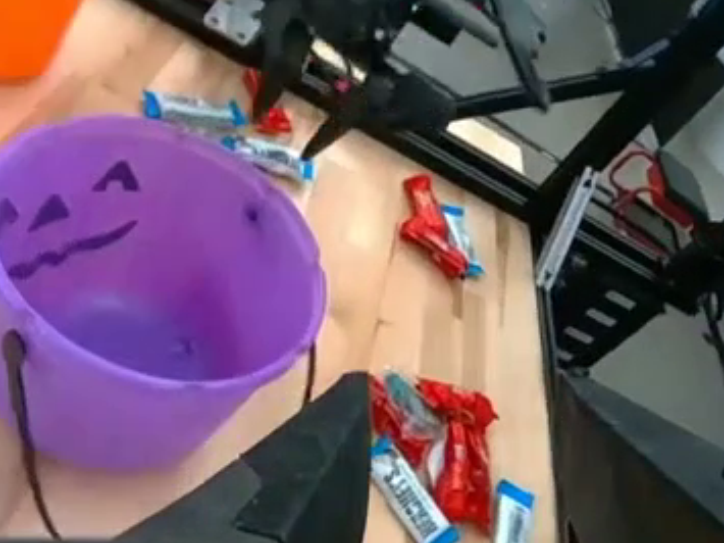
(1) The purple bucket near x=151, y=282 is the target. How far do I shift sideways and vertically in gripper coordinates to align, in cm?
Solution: Move 18.2 centimeters left and 9.4 centimeters down.
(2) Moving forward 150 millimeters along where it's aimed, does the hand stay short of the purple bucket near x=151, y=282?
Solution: yes
